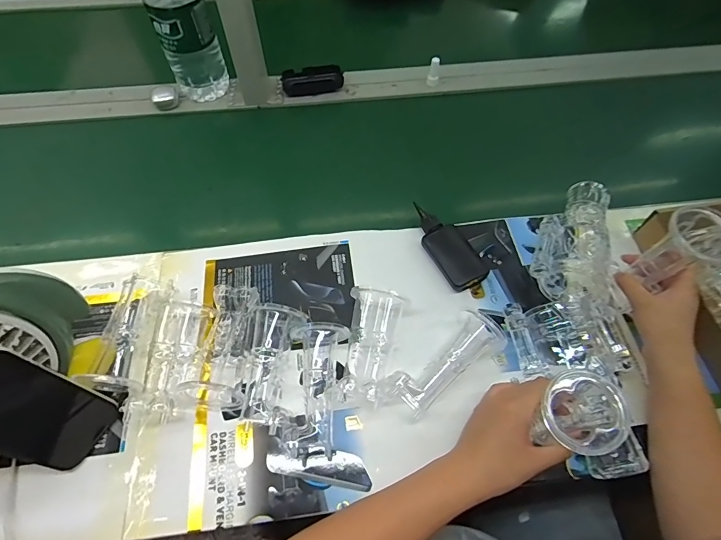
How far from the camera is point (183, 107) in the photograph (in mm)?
723

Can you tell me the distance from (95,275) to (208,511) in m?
0.336

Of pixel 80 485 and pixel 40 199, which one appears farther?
pixel 40 199

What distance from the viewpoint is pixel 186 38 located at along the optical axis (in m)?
0.634

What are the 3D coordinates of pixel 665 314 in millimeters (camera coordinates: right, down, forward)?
(325, 47, 428)

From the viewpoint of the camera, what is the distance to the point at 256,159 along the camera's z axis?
95.1 centimetres

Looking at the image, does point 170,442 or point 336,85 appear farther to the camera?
point 336,85

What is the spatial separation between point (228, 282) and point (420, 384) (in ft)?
0.924

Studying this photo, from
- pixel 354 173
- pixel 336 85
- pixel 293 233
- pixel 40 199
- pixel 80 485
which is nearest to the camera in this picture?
pixel 80 485

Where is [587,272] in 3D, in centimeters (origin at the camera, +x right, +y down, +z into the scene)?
(27.5, 0.3, 48.7)

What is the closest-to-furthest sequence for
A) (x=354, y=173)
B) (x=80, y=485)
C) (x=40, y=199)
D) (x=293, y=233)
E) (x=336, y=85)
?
1. (x=80, y=485)
2. (x=336, y=85)
3. (x=354, y=173)
4. (x=293, y=233)
5. (x=40, y=199)

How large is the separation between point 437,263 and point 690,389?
11.61 inches

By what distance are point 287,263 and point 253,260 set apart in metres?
0.048

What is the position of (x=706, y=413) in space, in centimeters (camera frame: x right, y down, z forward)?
(33.8, 14.0, 39.2)

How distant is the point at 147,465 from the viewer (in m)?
0.425

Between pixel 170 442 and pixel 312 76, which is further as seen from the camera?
pixel 312 76

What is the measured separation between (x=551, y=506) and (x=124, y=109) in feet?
2.994

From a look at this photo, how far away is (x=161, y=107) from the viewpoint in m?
0.713

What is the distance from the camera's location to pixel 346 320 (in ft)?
1.661

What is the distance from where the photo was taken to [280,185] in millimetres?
1016

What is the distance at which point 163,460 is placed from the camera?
428 mm

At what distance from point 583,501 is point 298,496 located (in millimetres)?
389

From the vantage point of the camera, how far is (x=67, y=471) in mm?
417
